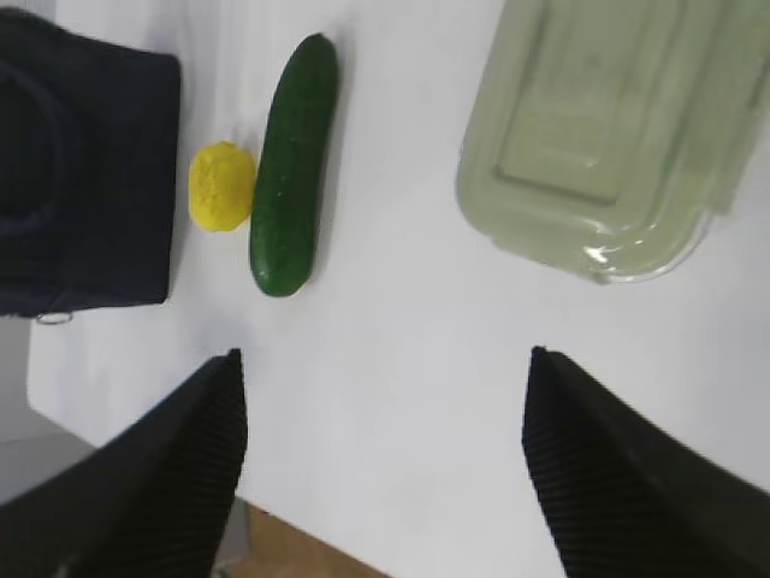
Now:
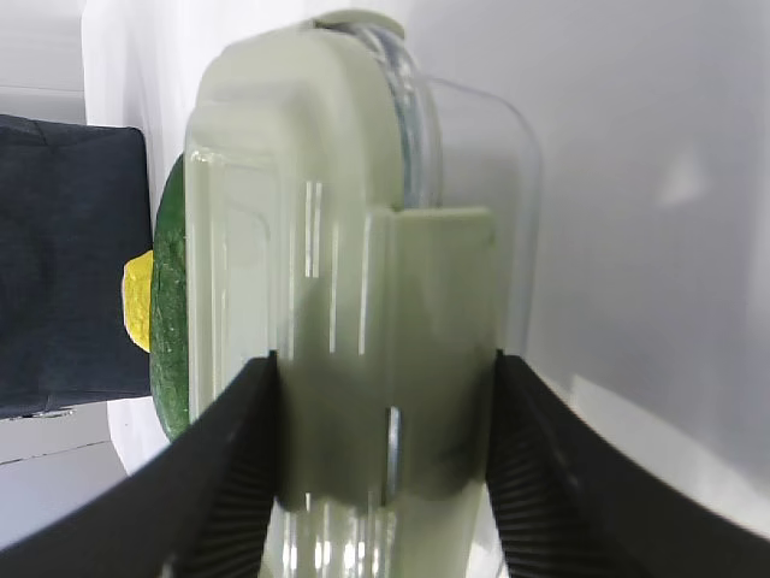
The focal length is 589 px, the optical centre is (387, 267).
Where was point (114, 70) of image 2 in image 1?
[130, 17]
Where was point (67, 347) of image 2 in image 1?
[99, 240]
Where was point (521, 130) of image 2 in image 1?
out of view
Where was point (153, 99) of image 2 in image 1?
[206, 30]
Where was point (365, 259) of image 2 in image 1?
out of view
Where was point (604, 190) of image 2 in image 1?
out of view
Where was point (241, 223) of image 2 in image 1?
out of view
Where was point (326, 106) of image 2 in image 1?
out of view
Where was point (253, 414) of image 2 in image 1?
on the gripper
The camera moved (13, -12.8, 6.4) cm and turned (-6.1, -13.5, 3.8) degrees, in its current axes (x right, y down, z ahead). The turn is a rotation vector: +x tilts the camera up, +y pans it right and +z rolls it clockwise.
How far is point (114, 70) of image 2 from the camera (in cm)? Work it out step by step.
Same point in image 1: (130, 17)
Lens distortion: small
Without the rotation = (130, 17) rotated by (6.1, 13.5, -3.8) degrees = (257, -26)
Shift in x = 257 - 114 = 143 px
Pixels from centre = 257 - 387 = -130 px
Depth = (focal length * move right - pixels from centre * move ahead) / shift = (589 * 13 - (-130) * 6.4) / 143 = (7657 - (-832)) / 143 = 8489 / 143 = 59.4 cm
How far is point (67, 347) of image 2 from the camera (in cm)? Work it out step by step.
Same point in image 1: (99, 240)
Lens distortion: small
Without the rotation = (99, 240) rotated by (6.1, 13.5, -3.8) degrees = (251, 195)
Shift in x = 251 - 67 = 184 px
Pixels from centre = 251 - 387 = -136 px
Depth = (focal length * move right - pixels from centre * move ahead) / shift = (589 * 13 - (-136) * 6.4) / 184 = (7657 - (-870.4)) / 184 = 8527.4 / 184 = 46.3 cm
